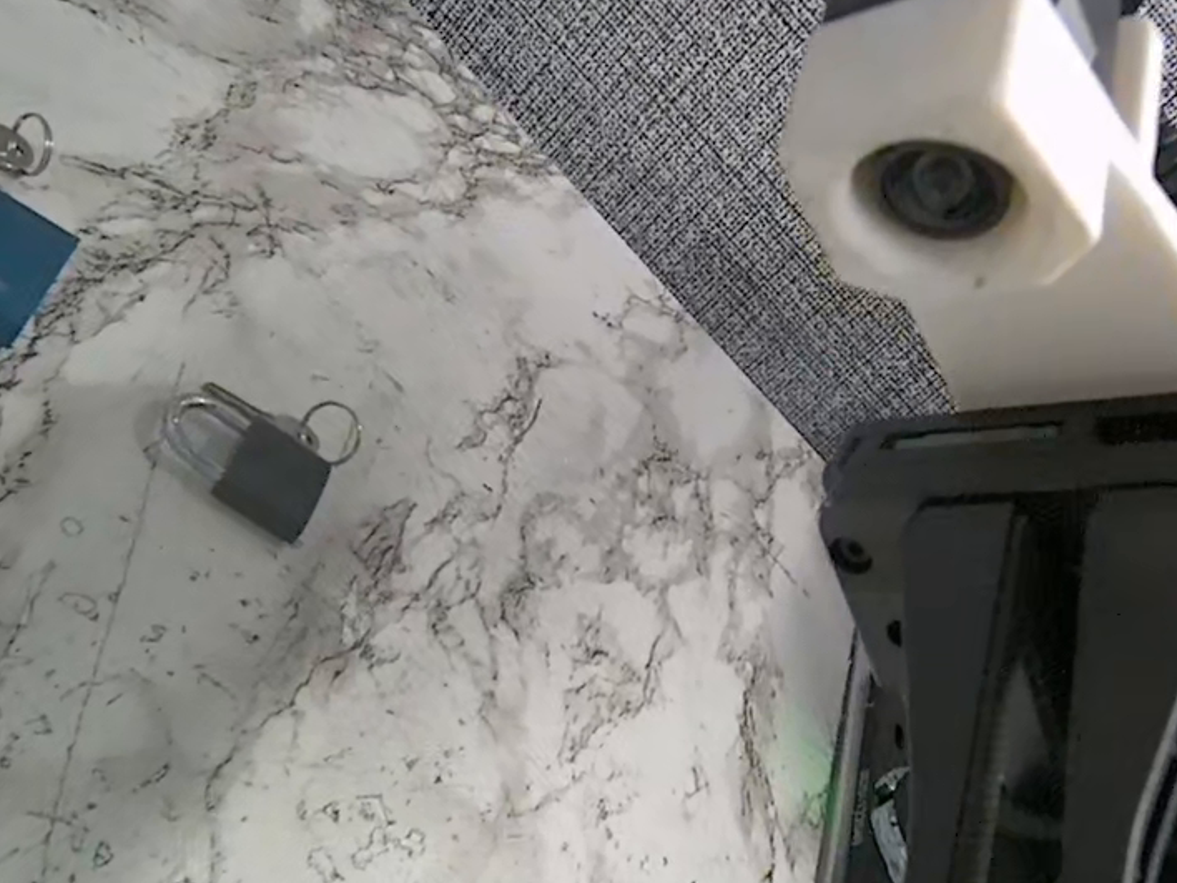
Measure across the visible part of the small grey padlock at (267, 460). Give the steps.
Real size ≈ 5.3 cm
Edges: (176, 400), (322, 496)
Apparent size = sqrt((322 - 176)^2 + (496 - 400)^2) = 175 px
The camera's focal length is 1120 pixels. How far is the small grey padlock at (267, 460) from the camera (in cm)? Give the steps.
Distance = focal length * real size / apparent size = 1120 * 5.3 / 175 = 33.9 cm
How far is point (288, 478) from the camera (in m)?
0.350
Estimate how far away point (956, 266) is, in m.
0.143
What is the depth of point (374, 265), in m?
0.464
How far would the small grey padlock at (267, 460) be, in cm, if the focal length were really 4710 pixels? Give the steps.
Distance = focal length * real size / apparent size = 4710 * 5.3 / 175 = 142.6 cm
